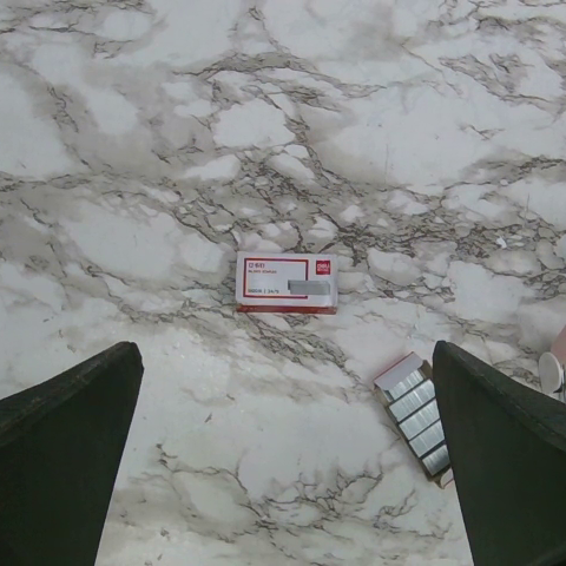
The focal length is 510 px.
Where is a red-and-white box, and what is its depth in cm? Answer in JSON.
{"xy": [285, 282], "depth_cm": 33.9}
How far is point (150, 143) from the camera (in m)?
0.368
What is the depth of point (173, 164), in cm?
36.6
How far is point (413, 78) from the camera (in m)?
0.393
